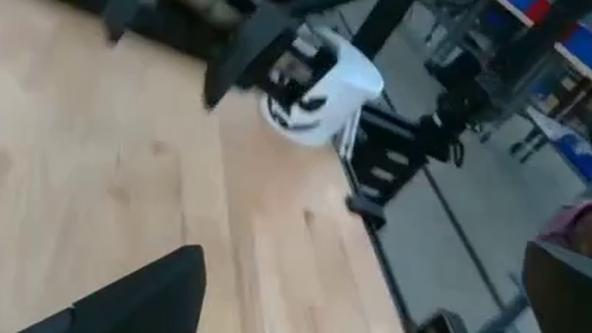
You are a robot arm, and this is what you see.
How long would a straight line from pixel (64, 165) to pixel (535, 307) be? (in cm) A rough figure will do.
39 cm
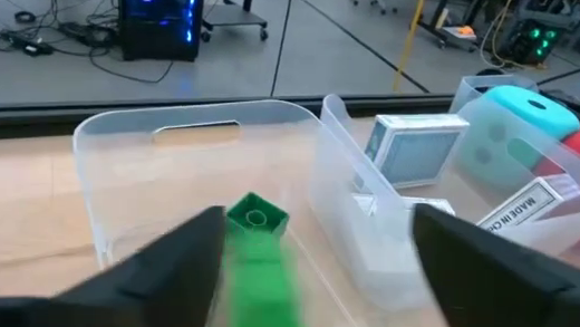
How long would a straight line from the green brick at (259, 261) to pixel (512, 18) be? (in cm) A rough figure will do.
441 cm
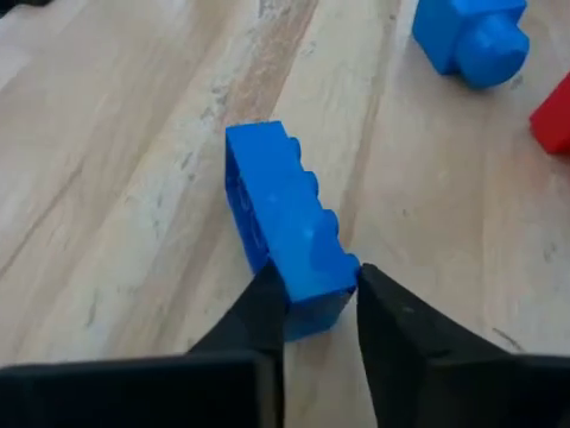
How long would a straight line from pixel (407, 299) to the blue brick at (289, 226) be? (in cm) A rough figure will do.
4 cm
